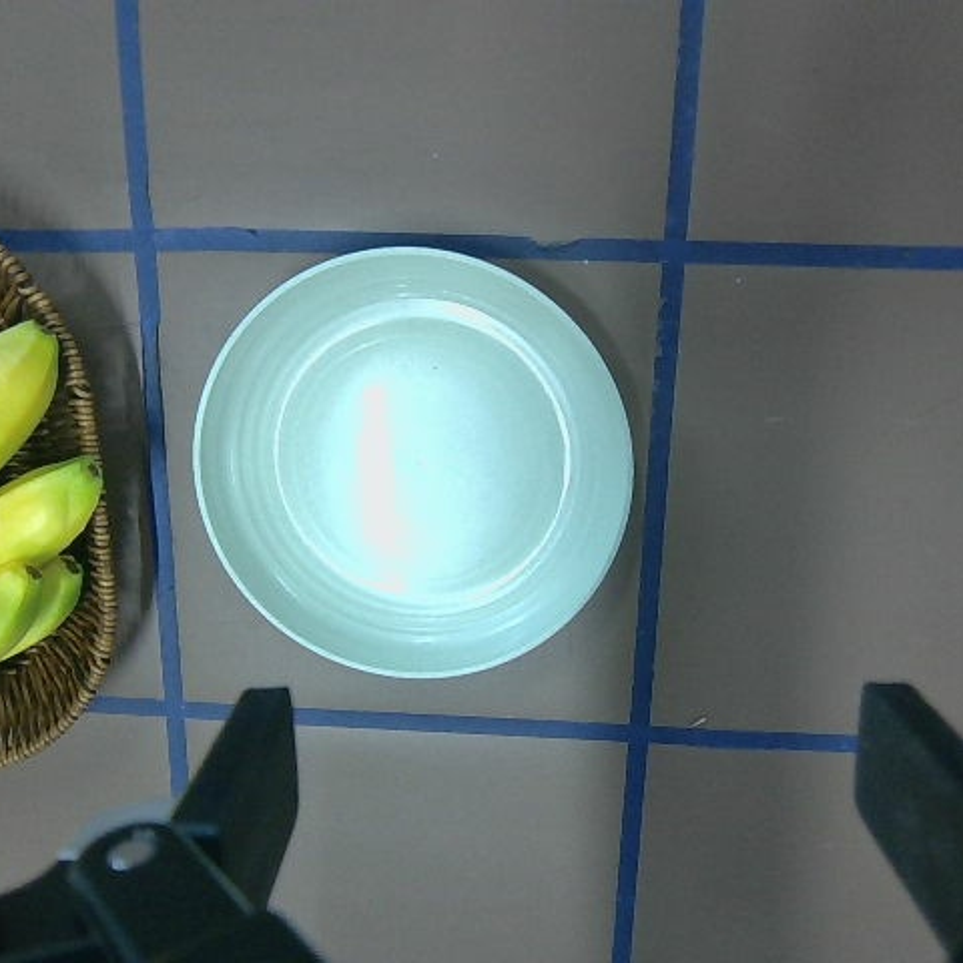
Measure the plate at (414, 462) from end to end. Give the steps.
Real span ≈ 19.6 cm
Opposite edges: (193, 461), (630, 461)
Span in pixels = 630 − 193 = 437 px
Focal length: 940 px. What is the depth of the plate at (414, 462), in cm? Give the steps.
Distance from the camera = focal length × real span ÷ span in pixels = 940 × 19.6 ÷ 437 = 42.2 cm
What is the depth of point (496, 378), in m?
0.424
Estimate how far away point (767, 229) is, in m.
0.409
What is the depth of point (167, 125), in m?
0.413
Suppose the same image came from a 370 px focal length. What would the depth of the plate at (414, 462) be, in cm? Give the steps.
Distance from the camera = focal length × real span ÷ span in pixels = 370 × 19.6 ÷ 437 = 16.6 cm
